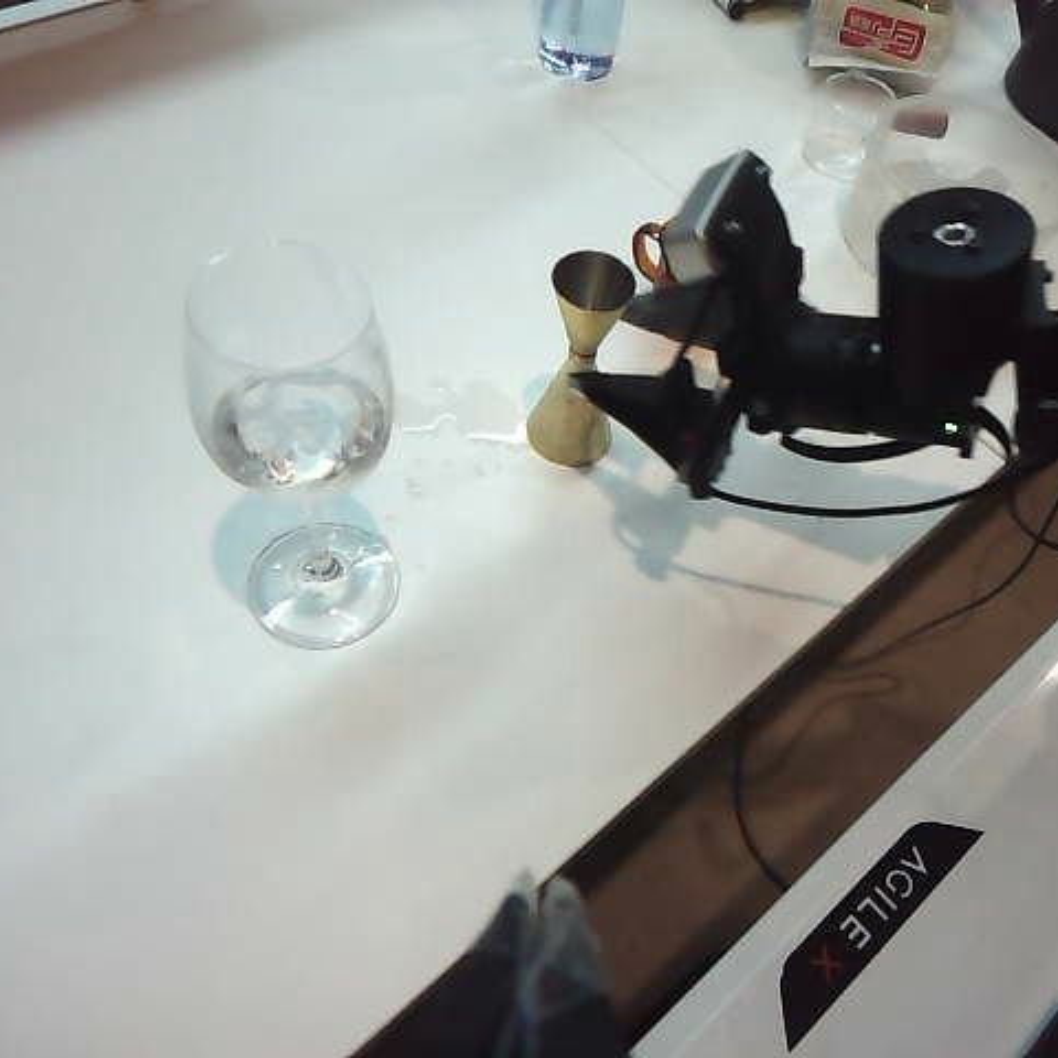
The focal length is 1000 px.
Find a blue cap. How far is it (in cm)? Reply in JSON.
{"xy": [576, 34], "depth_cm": 77.9}
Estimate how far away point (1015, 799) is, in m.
0.55
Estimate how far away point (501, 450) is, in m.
0.59
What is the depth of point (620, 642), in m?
0.54
